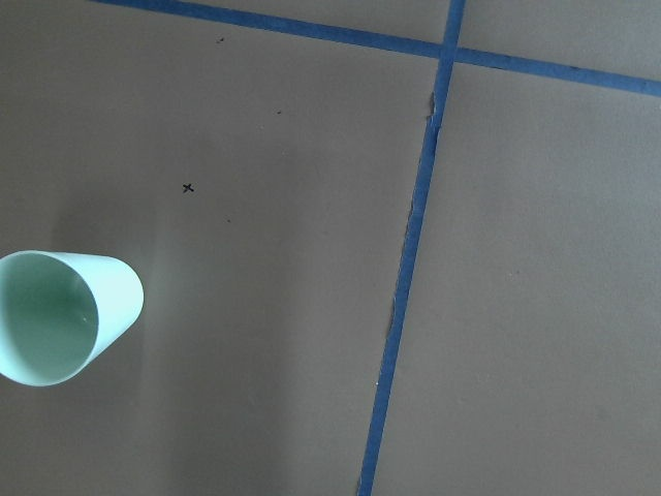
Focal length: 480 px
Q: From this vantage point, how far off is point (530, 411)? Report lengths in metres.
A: Around 0.347 metres
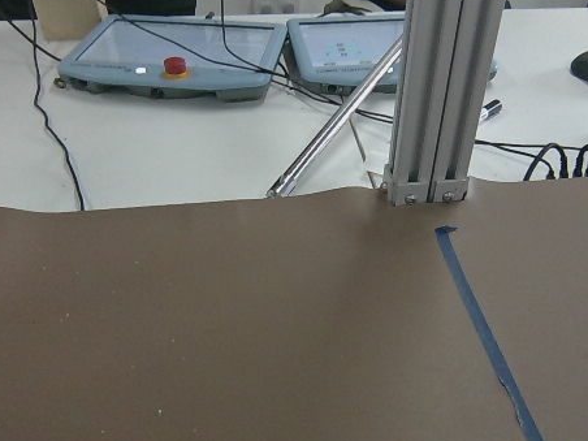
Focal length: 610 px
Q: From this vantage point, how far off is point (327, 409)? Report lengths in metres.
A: Around 0.355 metres
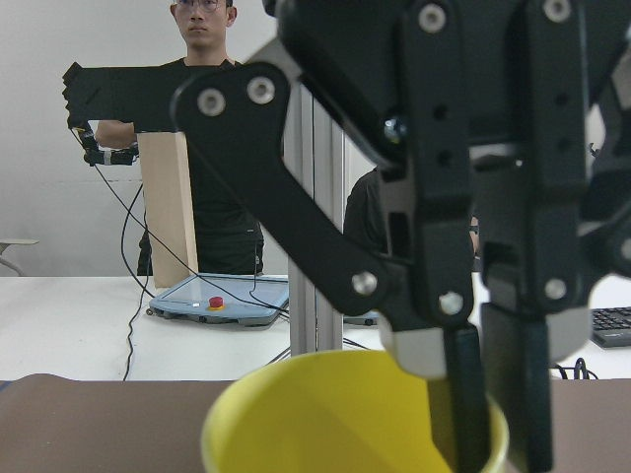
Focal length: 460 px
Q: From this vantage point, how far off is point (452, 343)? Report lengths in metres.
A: Around 0.106 metres
